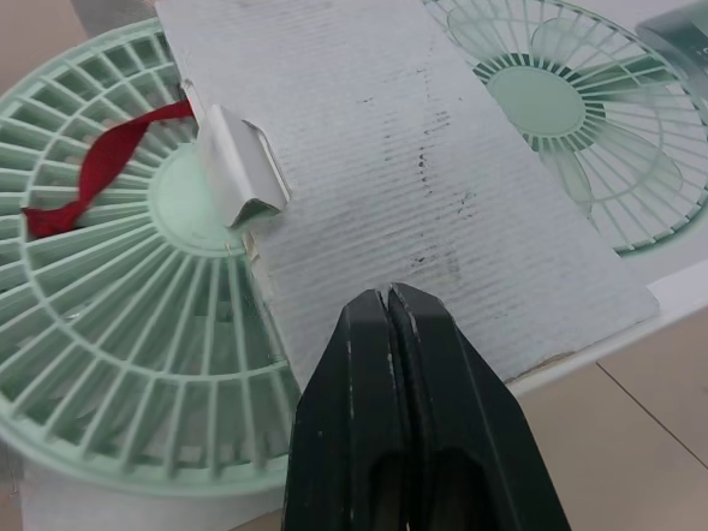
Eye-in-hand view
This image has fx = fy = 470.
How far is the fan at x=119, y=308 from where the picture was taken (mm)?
110 millimetres
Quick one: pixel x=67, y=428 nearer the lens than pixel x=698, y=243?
yes
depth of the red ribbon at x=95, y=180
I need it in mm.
122 millimetres
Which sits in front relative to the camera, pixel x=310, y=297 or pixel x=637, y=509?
pixel x=310, y=297
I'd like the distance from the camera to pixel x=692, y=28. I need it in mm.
164 millimetres
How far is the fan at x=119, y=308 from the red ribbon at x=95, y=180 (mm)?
37 millimetres
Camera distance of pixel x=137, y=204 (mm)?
122 millimetres
